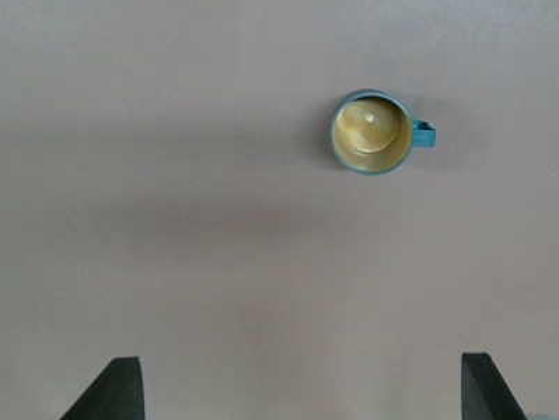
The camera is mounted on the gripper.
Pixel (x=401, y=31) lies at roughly 0.57 m from the camera.
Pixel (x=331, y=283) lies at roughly 0.67 m from the camera.
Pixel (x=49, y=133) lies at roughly 0.66 m from the camera.
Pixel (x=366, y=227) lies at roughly 0.64 m from the camera.
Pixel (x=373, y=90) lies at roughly 0.58 m from the camera.
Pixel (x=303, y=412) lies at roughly 0.73 m from the camera.
